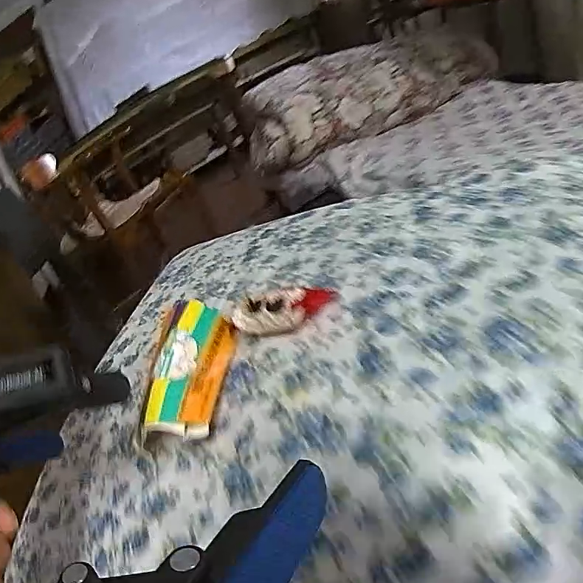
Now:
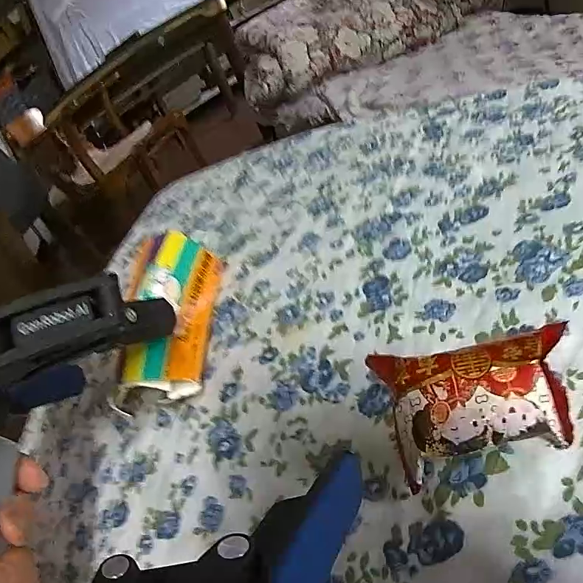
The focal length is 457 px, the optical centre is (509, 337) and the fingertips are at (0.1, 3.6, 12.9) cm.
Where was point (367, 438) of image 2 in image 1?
[359, 482]
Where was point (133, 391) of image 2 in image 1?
[153, 435]
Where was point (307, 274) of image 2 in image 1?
[310, 344]
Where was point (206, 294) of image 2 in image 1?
[220, 355]
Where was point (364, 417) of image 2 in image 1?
[358, 466]
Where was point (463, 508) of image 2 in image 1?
[434, 538]
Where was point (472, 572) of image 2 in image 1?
out of view
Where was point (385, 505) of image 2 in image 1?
[370, 535]
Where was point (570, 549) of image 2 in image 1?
[521, 572]
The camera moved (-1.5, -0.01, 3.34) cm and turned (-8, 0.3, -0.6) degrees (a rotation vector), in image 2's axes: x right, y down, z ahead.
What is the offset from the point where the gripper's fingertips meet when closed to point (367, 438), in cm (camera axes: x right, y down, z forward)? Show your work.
Match in image 1: (359, 482)
Lens distortion: too large to triangulate
Depth ≈ 15.2 cm
Right of the camera ≈ -5.0 cm
Down from the camera ≈ 3.6 cm
From the fingertips = (right, down, depth) - fingertips = (-5.0, 3.6, 15.2) - (0.1, 3.6, 12.9) = (-5.1, 0.0, 2.3) cm
Between the fingers? no
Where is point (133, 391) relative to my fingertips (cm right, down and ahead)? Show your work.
Match in image 1: (153, 435)
Lens distortion: too large to triangulate
Depth ≈ 18.9 cm
Right of the camera ≈ -20.9 cm
Down from the camera ≈ 3.0 cm
From the fingertips = (right, down, depth) - fingertips = (-20.9, 3.0, 18.9) - (0.1, 3.6, 12.9) = (-21.0, -0.6, 6.0) cm
Between the fingers? no
